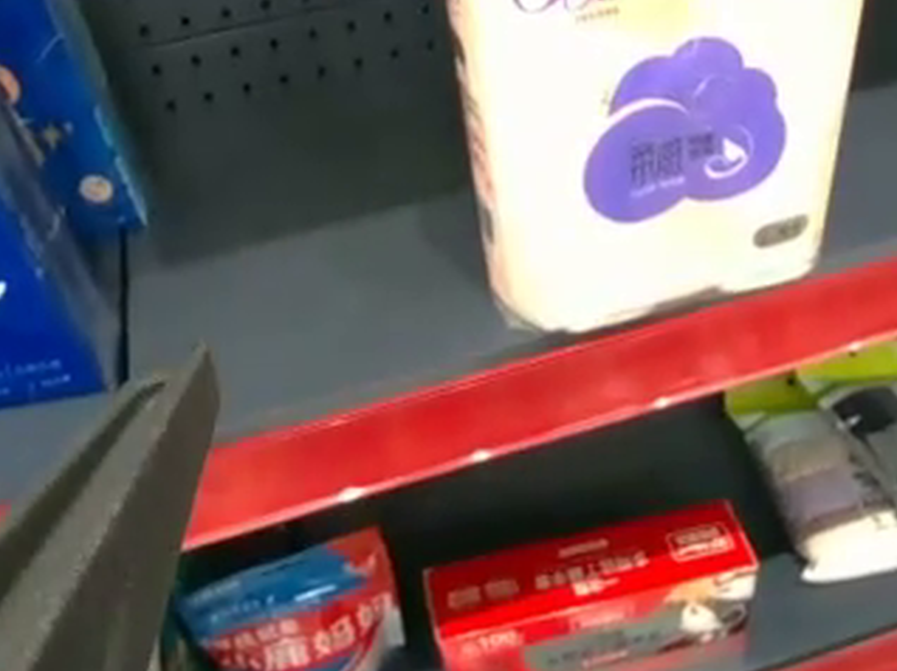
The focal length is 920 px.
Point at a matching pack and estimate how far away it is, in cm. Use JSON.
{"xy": [650, 100], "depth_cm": 34.6}
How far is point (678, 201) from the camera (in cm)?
37.9
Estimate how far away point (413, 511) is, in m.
0.87
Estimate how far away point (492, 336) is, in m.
0.41
